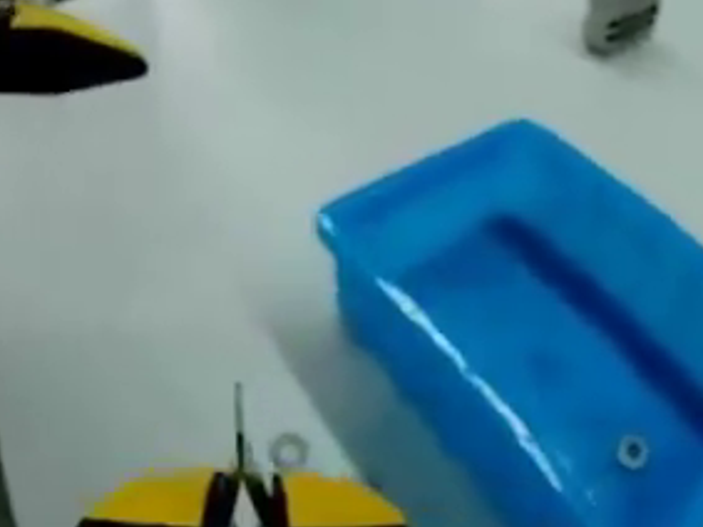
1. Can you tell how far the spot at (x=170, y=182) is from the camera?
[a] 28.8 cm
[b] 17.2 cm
a
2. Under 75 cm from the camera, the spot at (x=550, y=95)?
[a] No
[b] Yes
b
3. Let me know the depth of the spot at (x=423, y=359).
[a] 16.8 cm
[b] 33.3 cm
a
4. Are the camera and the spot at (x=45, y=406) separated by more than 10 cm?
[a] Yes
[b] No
a
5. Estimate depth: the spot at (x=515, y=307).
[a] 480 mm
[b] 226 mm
b
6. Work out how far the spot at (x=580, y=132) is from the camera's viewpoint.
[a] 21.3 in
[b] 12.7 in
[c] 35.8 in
b
